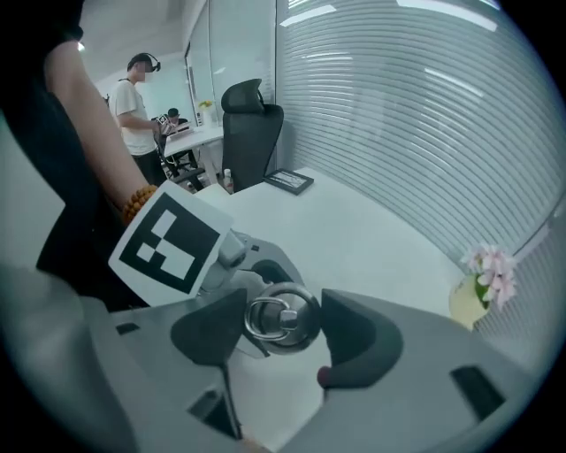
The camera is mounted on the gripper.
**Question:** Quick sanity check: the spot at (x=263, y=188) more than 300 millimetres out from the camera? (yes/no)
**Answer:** yes

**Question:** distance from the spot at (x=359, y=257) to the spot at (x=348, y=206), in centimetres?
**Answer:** 17 centimetres

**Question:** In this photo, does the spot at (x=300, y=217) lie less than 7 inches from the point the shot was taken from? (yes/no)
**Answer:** no

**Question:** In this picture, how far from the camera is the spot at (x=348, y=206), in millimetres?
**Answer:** 376 millimetres

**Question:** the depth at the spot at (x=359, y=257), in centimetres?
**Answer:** 27 centimetres

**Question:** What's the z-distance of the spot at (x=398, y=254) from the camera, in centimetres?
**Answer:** 27 centimetres

